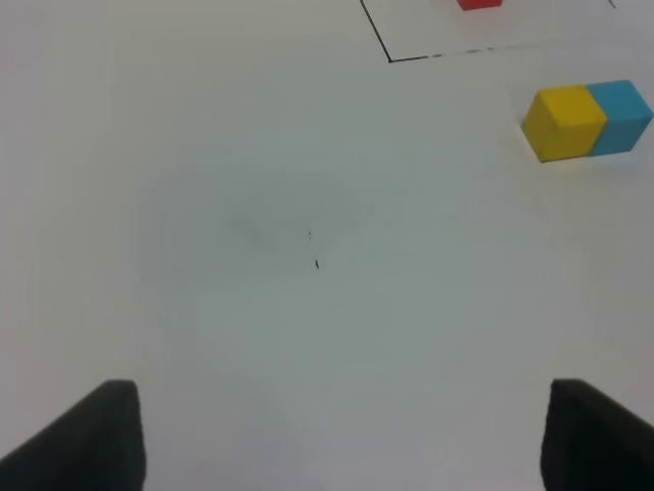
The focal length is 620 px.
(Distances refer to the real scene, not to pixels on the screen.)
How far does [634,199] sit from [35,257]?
416mm

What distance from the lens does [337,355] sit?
1.220 feet

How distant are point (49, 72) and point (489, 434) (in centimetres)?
42.4

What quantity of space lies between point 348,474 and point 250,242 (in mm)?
162

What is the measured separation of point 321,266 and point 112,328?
134 mm

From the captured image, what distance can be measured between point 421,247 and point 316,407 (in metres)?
0.134

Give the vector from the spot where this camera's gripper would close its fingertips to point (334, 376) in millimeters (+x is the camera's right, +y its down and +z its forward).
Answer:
(-2, 45, 240)

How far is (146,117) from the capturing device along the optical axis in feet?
1.562

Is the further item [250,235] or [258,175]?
[258,175]

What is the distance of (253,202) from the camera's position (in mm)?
436

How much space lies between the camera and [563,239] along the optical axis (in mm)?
432

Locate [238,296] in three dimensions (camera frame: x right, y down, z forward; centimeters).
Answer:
(-5.9, 3.0, 39.2)

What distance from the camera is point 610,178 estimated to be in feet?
1.535

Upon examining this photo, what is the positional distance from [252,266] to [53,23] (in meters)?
0.304

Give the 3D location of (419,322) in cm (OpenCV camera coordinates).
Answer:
(5.4, 4.6, 38.8)

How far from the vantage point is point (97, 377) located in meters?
0.356

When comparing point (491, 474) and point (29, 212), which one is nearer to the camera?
point (491, 474)

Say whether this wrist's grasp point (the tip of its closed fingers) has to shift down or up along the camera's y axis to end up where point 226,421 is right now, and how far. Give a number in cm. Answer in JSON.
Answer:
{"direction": "down", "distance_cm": 6.5}

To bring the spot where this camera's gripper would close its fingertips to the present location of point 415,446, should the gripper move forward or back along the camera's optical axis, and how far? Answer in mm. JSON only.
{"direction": "forward", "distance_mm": 220}

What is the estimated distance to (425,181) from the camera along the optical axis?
1.495 ft

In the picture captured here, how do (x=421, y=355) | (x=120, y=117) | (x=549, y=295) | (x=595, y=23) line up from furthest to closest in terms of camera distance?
(x=595, y=23) → (x=120, y=117) → (x=549, y=295) → (x=421, y=355)

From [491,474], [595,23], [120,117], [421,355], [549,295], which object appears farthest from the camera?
[595,23]

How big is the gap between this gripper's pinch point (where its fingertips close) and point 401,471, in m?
0.232

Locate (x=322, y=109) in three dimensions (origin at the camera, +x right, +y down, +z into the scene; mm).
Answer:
(-8, -111, 493)

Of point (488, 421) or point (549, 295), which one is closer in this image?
point (488, 421)

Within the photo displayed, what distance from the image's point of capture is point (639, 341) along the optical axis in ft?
1.277

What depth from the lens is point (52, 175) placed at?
0.438 m
